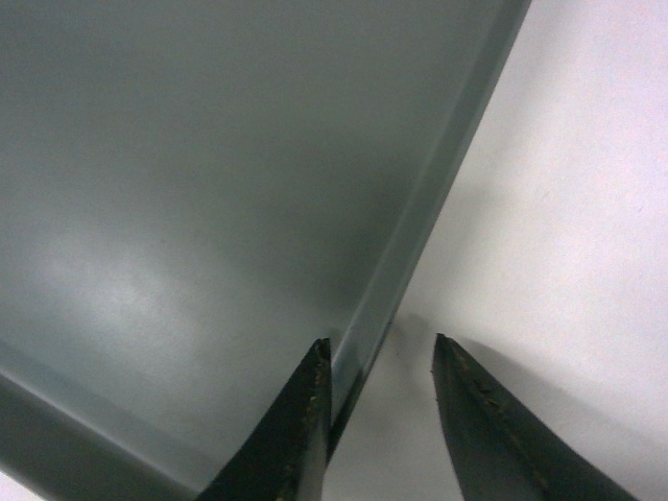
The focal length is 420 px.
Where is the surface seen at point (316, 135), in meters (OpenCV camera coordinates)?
(-0.008, -0.037, 0.128)

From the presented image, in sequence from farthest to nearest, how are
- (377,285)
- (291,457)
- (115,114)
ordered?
1. (115,114)
2. (377,285)
3. (291,457)

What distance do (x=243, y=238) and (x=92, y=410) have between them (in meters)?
0.063

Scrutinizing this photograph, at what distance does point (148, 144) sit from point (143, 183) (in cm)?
1.3

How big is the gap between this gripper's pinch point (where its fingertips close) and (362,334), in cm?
0.9

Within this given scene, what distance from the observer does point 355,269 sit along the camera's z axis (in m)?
0.112

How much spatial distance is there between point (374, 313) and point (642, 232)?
0.245ft

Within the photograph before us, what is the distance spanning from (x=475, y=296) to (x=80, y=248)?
119 millimetres

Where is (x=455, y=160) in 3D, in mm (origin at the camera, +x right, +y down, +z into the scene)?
(30, -26, 112)

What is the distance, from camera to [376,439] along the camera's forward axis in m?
0.104

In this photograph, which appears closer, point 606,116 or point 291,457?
point 291,457

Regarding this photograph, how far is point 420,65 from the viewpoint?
0.122 m

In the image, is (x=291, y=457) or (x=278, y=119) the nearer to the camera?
(x=291, y=457)

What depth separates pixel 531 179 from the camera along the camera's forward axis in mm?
118

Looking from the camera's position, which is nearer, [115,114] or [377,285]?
[377,285]

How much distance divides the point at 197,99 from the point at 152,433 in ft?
0.332

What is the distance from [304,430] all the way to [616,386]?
0.266 ft

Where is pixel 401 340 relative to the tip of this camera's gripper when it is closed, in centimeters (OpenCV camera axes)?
(0.6, 0.0, 0.9)

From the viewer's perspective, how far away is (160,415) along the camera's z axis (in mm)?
111

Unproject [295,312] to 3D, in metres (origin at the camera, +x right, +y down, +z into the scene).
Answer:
(-0.013, 0.015, 0.111)

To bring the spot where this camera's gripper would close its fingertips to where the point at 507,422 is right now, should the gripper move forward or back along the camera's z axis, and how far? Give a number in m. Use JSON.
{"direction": "back", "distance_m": 0.029}

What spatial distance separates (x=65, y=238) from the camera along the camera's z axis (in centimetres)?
13.0

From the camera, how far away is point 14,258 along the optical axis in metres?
0.131

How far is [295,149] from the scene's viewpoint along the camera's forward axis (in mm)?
129

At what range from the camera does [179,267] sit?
0.124m

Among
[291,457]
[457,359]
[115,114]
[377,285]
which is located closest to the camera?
[291,457]

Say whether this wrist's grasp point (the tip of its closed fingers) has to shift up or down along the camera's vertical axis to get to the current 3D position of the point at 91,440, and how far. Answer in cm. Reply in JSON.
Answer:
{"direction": "down", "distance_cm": 2.7}
